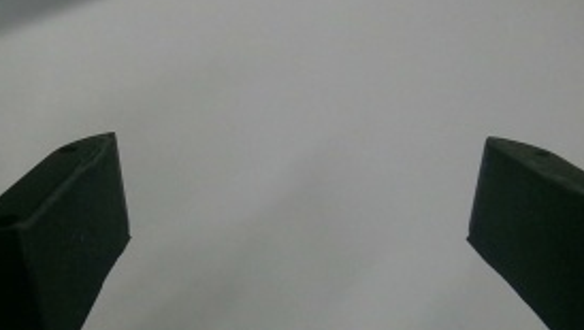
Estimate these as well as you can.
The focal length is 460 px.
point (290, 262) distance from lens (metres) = 0.157
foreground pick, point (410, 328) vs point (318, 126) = point (410, 328)
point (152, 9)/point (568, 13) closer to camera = point (152, 9)
